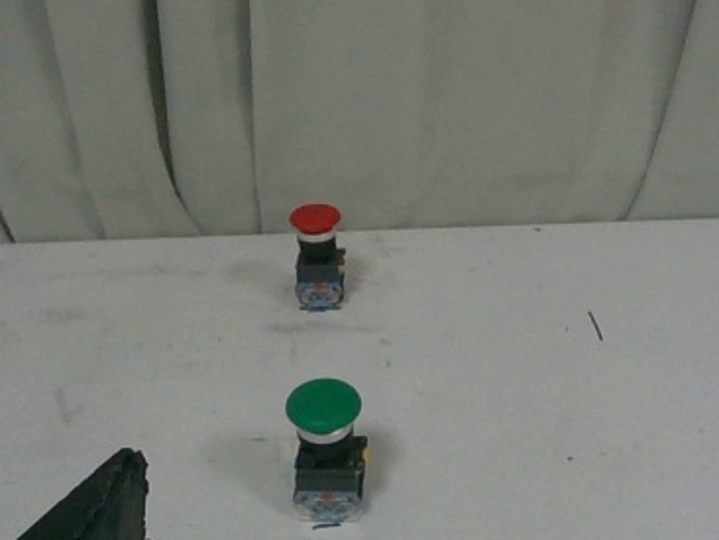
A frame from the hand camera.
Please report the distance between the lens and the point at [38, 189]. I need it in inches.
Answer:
27.1in
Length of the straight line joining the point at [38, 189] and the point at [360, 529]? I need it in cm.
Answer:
44.1cm
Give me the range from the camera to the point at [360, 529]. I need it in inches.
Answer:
16.8in
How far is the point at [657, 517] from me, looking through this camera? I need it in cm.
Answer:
42.5cm
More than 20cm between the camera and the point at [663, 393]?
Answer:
yes
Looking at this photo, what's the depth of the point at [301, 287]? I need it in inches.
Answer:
23.8in
